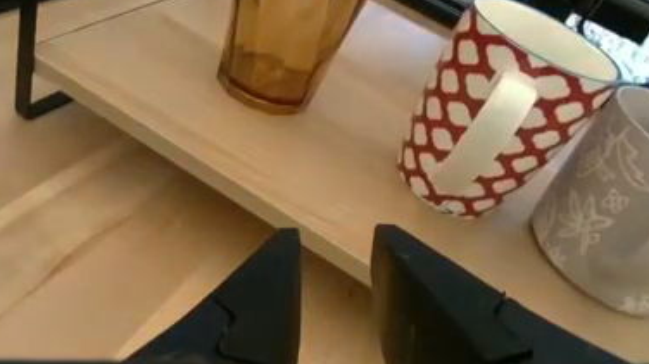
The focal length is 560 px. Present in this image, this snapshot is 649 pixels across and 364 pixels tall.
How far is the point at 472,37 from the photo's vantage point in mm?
282

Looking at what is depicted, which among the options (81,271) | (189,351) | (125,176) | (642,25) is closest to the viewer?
(189,351)

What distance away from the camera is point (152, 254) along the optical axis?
28.2cm

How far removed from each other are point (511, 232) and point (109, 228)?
0.233 metres

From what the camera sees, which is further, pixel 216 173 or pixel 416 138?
pixel 416 138

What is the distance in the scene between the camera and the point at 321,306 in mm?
302

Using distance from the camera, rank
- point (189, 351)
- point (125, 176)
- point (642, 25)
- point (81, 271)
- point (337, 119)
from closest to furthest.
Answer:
point (189, 351)
point (81, 271)
point (125, 176)
point (337, 119)
point (642, 25)

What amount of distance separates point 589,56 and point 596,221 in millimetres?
90

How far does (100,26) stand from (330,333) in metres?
0.233

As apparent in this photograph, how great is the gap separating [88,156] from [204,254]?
93mm

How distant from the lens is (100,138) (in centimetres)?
32.9

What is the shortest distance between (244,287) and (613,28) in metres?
1.119

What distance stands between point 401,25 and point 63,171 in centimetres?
47.5

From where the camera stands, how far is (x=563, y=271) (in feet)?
1.109

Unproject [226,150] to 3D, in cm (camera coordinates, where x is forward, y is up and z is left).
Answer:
(29.9, 1.7, 5.3)

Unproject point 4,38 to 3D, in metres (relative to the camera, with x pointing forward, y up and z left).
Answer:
(0.358, 0.098, 0.218)

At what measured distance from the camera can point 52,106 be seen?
0.333m

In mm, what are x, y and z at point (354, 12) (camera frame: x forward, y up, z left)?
(319, 97, -17)

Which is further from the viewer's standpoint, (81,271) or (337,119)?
(337,119)

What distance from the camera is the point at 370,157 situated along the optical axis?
34.9 centimetres

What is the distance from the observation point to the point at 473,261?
0.311m

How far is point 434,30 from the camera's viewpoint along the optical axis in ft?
2.347

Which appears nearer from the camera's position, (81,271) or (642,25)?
(81,271)
